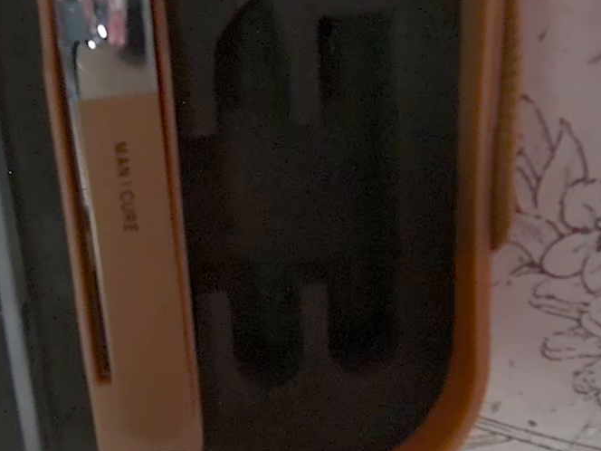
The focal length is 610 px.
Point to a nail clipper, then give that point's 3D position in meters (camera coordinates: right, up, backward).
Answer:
(123, 206), at (-0.028, 0.003, -0.091)

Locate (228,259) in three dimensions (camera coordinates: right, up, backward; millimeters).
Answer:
(-13, -5, -102)

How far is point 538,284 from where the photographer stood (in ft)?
0.422

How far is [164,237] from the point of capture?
9.4 centimetres

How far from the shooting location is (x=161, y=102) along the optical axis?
9.0 centimetres

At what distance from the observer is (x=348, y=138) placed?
102 millimetres

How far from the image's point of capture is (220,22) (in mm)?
91

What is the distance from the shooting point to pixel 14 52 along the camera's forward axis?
3.34 inches

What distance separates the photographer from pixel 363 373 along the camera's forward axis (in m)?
0.112

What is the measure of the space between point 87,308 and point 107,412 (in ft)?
0.057

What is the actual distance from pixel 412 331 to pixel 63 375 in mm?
60

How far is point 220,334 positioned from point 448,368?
4.0 centimetres

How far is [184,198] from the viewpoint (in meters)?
0.098

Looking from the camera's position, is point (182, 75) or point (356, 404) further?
point (356, 404)

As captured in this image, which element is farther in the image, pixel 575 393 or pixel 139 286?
pixel 575 393

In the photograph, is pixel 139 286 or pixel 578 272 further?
pixel 578 272

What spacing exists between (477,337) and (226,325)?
0.139 feet

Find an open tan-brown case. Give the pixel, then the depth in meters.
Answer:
(480,150), 0.104 meters

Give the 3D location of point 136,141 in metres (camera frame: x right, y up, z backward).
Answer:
(-0.025, 0.012, -0.089)
